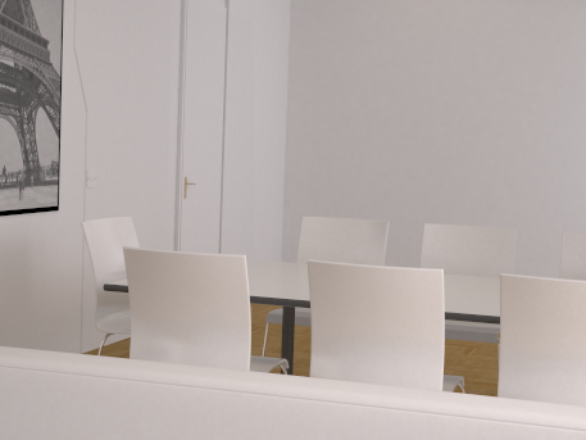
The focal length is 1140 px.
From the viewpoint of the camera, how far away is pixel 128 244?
213 inches

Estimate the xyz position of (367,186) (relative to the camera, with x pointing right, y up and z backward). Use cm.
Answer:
(69, 31, -1045)

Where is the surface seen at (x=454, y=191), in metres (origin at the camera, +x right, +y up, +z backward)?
(1.45, 0.25, -10.20)

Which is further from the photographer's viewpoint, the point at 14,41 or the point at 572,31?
the point at 572,31

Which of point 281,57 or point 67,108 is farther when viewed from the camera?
point 281,57

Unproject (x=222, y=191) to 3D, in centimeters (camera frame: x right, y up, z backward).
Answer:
(-57, 23, -919)

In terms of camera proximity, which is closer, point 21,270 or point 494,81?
point 21,270

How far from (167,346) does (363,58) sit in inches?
261

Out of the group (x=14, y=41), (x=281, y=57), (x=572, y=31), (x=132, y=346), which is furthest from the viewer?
(x=281, y=57)

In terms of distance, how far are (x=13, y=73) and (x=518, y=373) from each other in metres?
3.36

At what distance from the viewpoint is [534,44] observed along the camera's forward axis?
9895 millimetres

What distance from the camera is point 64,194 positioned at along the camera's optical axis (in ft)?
21.5

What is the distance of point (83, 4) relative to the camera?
6.64 m

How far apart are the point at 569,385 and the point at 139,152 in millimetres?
4307

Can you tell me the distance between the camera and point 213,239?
29.8 ft

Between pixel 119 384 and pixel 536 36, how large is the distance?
323 inches

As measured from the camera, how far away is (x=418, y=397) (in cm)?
217

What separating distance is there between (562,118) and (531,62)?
564mm

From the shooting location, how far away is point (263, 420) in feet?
7.24

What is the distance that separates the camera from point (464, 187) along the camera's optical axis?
10161mm

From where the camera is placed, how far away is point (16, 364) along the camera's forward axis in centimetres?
240

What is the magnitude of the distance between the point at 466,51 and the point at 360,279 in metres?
6.63

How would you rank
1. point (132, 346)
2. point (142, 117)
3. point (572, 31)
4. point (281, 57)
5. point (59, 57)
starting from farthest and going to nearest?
point (281, 57) → point (572, 31) → point (142, 117) → point (59, 57) → point (132, 346)
